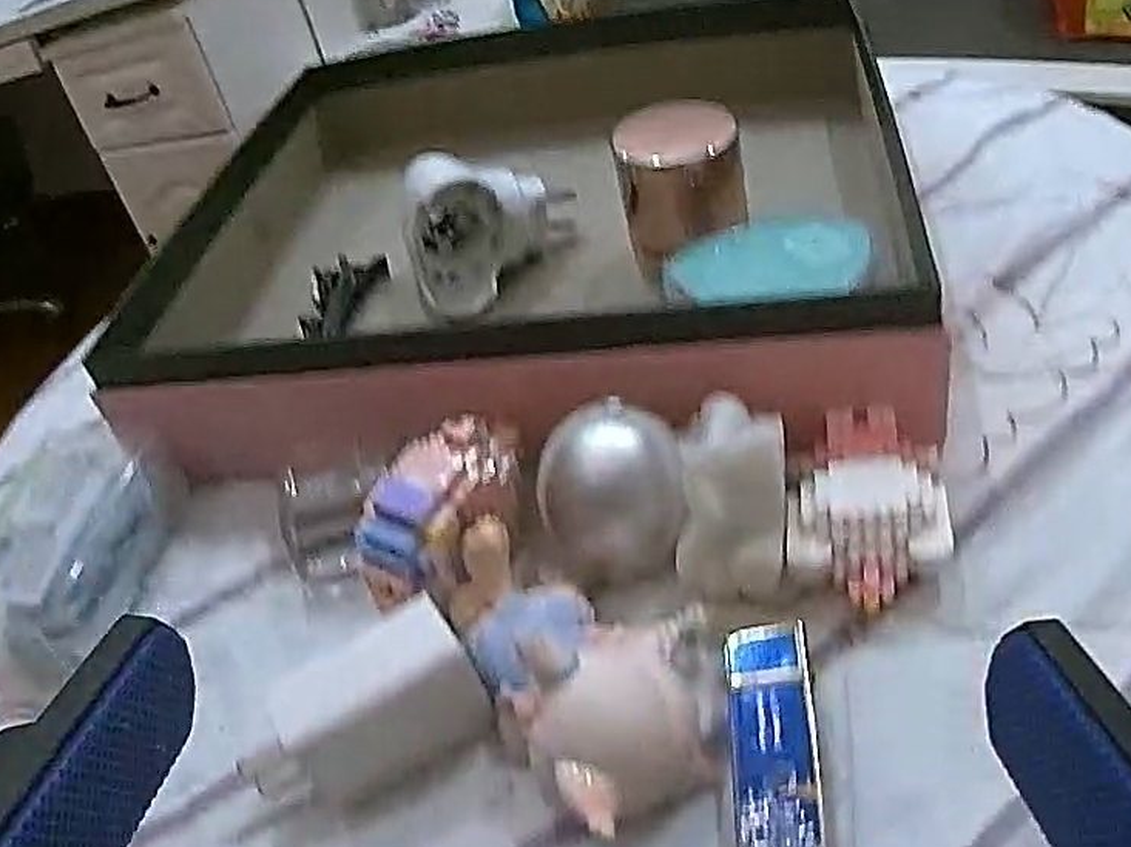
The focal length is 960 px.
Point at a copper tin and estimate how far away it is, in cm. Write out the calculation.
Position in the image: (681, 175)
Edges: (622, 198), (743, 174)
Size in pixels = sqrt((743 - 622)^2 + (198 - 174)^2) = 123 px
Real size: about 4.4 cm
Distance = focal length * real size / size in pixels = 960 * 4.4 / 123 = 34.3 cm
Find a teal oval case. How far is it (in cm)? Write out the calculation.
Position in the image: (766, 259)
Edges: (667, 267), (876, 253)
Size in pixels = sqrt((876 - 667)^2 + (267 - 253)^2) = 209 px
Real size: about 6.6 cm
Distance = focal length * real size / size in pixels = 960 * 6.6 / 209 = 30.3 cm
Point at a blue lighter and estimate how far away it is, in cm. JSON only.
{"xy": [781, 784], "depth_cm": 19.2}
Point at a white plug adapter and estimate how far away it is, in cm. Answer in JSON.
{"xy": [457, 229], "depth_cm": 35.2}
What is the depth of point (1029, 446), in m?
0.260
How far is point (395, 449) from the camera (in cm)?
29.9
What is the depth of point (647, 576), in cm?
25.9
